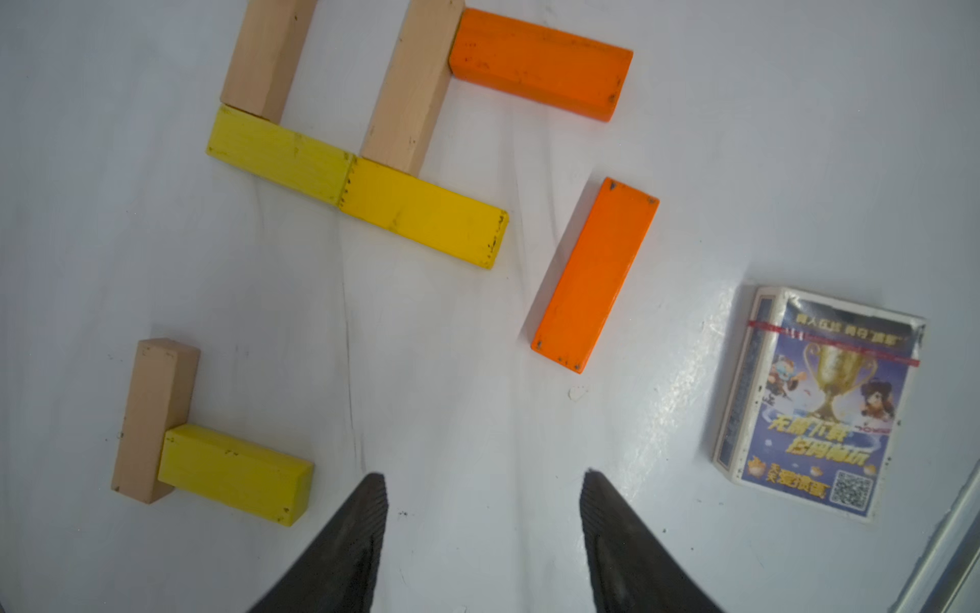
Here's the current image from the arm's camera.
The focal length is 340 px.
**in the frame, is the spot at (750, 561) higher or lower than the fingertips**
lower

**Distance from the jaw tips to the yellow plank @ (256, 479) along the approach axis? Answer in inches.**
2.7 in

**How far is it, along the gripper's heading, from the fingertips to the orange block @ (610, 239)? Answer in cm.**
10.1 cm

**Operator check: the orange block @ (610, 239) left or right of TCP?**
right

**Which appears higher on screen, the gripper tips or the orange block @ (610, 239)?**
the orange block @ (610, 239)

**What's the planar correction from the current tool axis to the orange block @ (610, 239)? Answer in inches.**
right by 2.4 in, then up by 1.4 in

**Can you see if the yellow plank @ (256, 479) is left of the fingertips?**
yes

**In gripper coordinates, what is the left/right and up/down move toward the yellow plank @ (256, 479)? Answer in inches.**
left by 5.1 in, then down by 3.4 in

